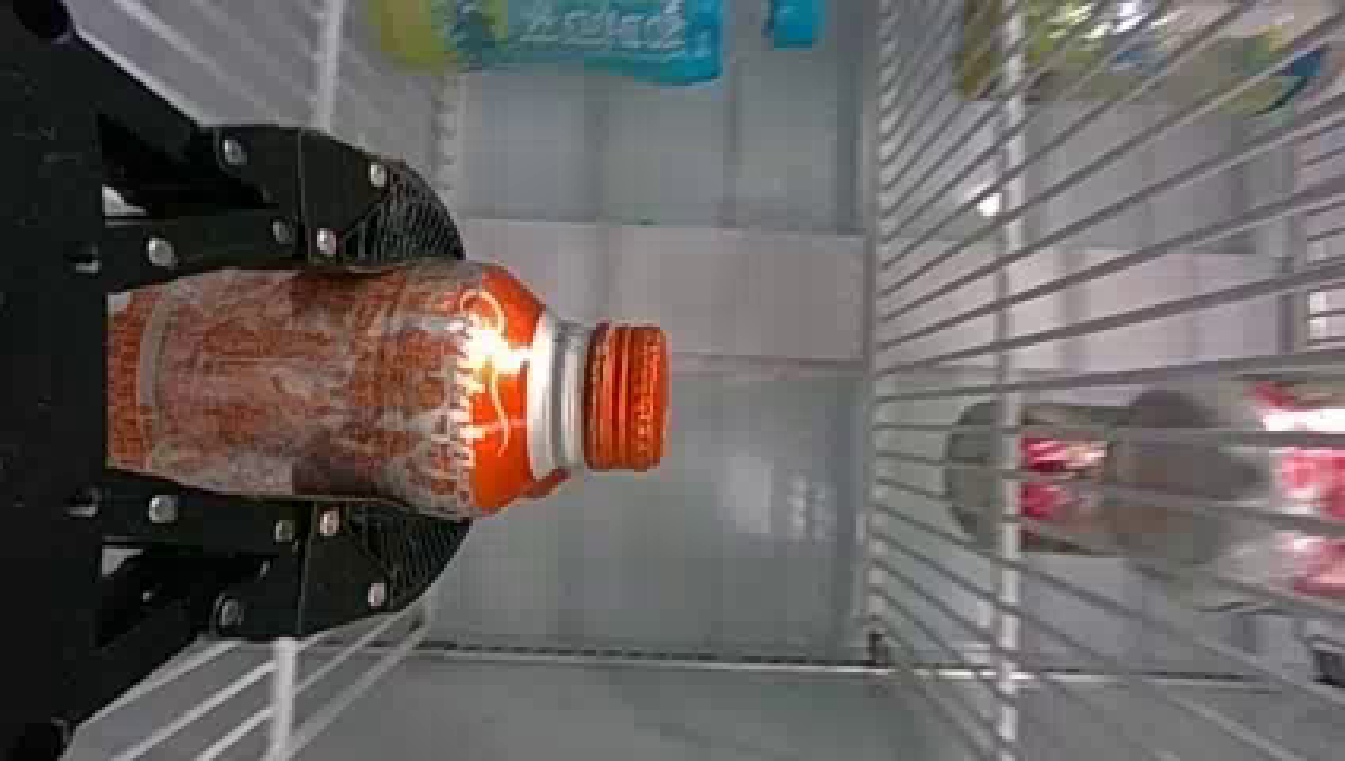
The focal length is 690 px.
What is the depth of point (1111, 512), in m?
0.210
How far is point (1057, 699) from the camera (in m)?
0.391
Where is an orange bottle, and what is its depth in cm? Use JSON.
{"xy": [398, 385], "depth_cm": 14.7}
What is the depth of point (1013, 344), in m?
0.265
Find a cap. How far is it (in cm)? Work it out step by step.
Pixel: (629, 350)
Endpoints: (626, 328), (626, 467)
Size in the image = 467 − 328 = 139 px
Physical size ≈ 3.5 cm
Depth = focal length × physical size / size in the image = 690 × 3.5 / 139 = 17.4 cm
